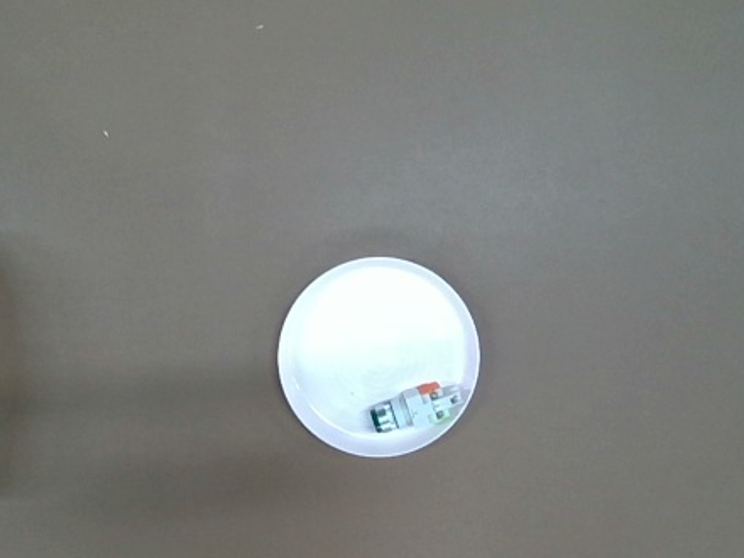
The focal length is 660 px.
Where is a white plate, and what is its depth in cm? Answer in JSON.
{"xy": [376, 330], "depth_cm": 60.9}
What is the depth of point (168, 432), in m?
0.63
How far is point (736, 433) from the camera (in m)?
0.63
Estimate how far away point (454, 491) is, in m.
0.64
